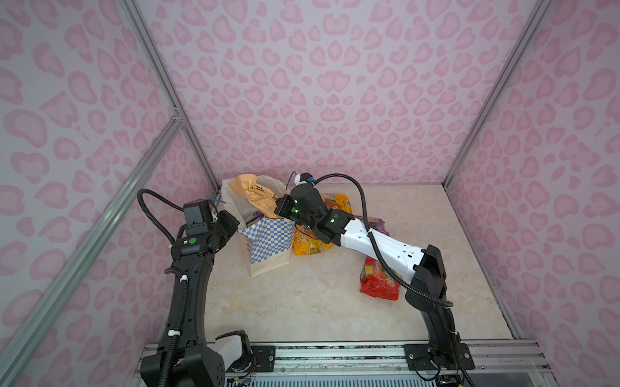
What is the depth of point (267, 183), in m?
0.93
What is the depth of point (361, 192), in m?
0.67
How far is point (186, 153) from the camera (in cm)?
100.9
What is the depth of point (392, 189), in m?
1.22
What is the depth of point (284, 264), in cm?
95.1
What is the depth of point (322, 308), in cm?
84.9
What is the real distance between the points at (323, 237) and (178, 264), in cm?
31.2
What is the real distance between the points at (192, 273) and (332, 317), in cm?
52.5
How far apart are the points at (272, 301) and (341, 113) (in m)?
0.77
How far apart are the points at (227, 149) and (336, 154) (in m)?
0.50
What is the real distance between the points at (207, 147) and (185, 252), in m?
0.71
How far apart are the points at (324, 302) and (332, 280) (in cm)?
8.5
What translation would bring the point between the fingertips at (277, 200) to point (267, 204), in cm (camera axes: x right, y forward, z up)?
-3.5, 1.4, -1.4
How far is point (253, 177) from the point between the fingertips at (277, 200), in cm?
10.2
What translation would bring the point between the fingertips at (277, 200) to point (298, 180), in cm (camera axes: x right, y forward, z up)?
7.5, -6.0, 5.9
